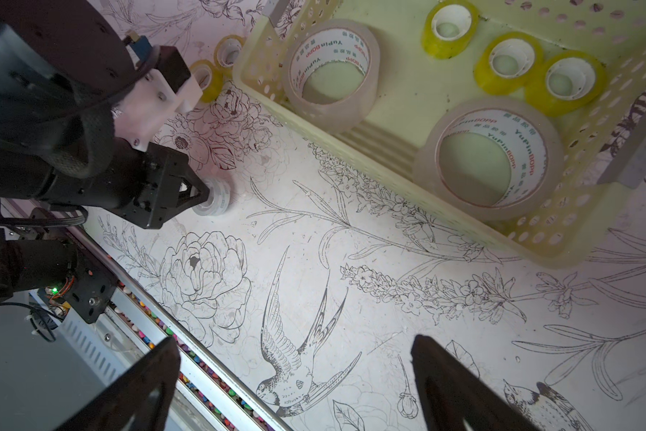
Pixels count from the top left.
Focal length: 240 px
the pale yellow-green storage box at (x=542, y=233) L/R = right
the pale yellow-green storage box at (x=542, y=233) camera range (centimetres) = 17.9
